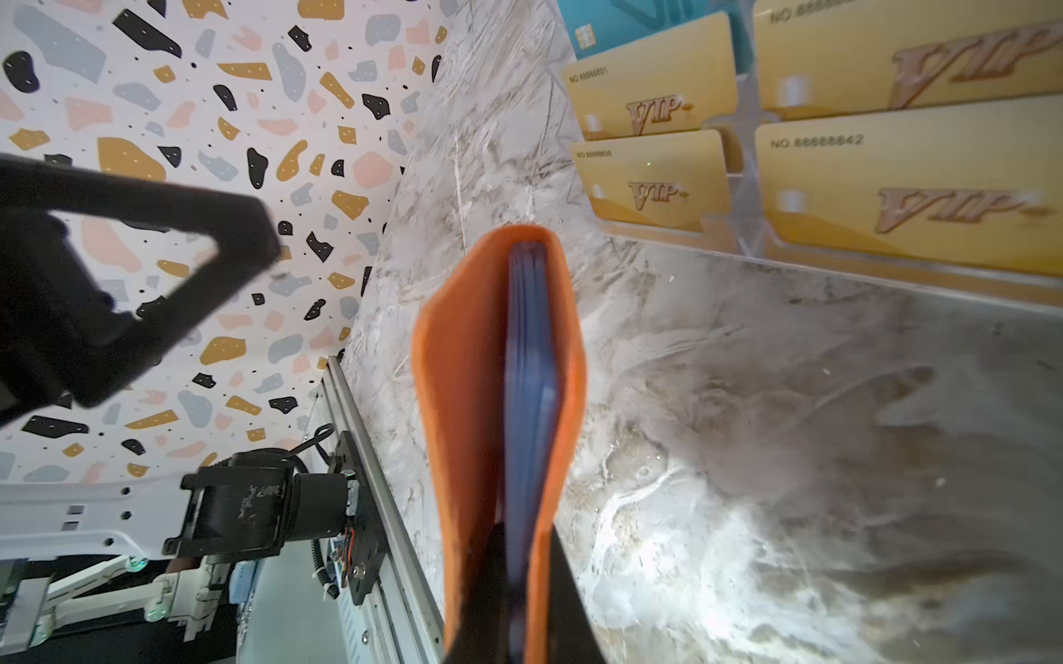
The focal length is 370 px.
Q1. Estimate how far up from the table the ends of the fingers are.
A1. 0.101 m

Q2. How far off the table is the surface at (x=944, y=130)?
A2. 0.045 m

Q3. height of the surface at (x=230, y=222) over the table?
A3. 0.174 m

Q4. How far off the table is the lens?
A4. 0.172 m

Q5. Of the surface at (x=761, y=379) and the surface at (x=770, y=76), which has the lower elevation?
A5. The surface at (x=761, y=379)

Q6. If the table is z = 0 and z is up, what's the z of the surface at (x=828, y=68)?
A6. 0.052 m

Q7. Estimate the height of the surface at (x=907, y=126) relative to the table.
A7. 0.047 m

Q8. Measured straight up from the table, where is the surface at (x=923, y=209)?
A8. 0.026 m

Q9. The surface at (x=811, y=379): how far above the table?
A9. 0.000 m

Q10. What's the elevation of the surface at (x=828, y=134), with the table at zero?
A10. 0.046 m

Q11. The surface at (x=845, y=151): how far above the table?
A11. 0.042 m

